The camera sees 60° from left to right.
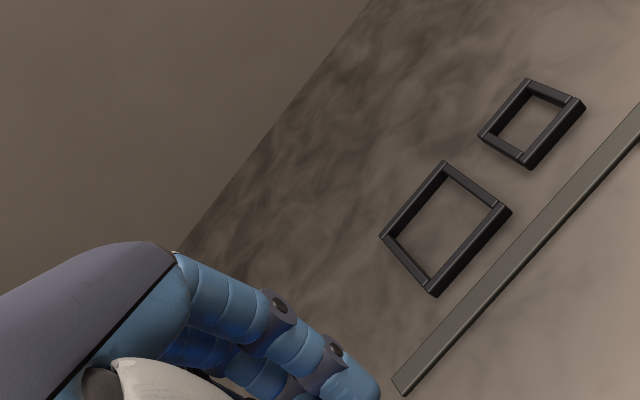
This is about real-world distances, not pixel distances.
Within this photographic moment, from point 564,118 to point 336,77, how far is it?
13.69 inches

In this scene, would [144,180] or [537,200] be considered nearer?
[537,200]

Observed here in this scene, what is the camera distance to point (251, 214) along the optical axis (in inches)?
26.90

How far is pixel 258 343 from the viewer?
142 mm

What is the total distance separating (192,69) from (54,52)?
322 mm

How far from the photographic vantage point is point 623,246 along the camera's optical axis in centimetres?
33.4

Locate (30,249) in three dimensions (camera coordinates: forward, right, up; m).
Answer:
(1.492, -0.783, -0.134)

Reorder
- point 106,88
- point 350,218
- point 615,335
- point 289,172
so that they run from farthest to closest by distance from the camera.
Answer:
point 106,88, point 289,172, point 350,218, point 615,335

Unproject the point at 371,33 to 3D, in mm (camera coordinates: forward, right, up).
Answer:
(680, 64, 205)

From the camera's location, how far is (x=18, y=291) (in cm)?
8.8

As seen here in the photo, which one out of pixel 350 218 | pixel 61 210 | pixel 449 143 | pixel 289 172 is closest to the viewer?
pixel 449 143

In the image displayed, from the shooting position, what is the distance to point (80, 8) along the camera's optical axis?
1.274 metres

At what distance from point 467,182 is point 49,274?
14.74 inches

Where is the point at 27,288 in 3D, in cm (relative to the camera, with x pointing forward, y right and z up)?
(8.8, -4.7, -1.4)

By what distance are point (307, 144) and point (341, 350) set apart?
0.523m

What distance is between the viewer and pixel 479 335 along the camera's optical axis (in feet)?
1.234

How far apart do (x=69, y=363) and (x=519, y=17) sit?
0.512 meters

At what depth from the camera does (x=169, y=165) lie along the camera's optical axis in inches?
59.99

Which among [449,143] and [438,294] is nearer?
[438,294]

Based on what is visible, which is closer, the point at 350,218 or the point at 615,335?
the point at 615,335

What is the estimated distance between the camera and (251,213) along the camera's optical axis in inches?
26.95

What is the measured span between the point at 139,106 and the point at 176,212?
33.1 centimetres

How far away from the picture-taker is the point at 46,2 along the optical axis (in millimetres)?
1245
